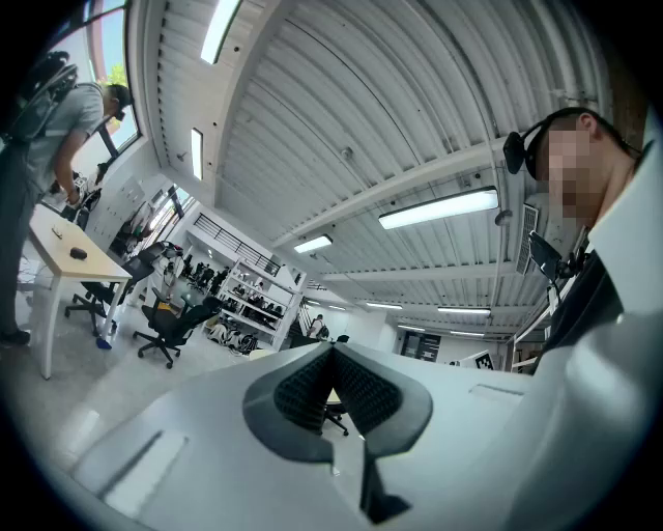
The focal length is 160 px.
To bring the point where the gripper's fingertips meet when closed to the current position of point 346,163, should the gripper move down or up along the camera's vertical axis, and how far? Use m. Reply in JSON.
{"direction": "up", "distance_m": 1.185}

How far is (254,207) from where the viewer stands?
317.2cm

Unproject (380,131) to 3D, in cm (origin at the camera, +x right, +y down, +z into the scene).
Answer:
(47.4, -122.8, 115.7)

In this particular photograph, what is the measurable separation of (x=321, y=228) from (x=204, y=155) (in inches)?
107.23

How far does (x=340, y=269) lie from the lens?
174.07 inches

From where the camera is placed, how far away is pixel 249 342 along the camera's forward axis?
301.7cm

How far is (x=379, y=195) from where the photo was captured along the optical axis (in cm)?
166.1

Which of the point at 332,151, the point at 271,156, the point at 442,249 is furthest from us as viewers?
the point at 442,249

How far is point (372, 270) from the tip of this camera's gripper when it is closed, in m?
3.767

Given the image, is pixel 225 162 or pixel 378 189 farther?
pixel 225 162

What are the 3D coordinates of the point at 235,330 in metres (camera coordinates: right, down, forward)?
(-2.045, 1.464, 2.952)

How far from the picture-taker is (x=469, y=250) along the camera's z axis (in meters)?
1.881

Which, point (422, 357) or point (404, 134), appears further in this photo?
point (422, 357)

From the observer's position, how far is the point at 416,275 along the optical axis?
9.215 ft

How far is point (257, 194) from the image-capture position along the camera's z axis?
2.754 meters

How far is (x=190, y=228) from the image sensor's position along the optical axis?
6.537m

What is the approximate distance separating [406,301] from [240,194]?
5248mm

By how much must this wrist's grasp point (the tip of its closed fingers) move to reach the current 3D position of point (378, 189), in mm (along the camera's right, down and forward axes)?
(552, -900, 1537)

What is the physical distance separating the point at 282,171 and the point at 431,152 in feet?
6.227

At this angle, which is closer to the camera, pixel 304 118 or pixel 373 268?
pixel 304 118

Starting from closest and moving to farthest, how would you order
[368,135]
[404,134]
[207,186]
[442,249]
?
[404,134] < [368,135] < [442,249] < [207,186]

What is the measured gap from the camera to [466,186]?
3.935ft

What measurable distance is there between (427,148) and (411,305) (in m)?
4.485

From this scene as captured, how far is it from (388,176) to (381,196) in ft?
0.796

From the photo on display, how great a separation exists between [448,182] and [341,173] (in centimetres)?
120.8

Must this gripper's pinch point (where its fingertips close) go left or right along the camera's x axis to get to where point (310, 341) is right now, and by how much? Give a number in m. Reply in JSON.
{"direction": "left", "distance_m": 0.351}

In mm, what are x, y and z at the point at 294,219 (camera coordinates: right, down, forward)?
(-709, -891, 3066)
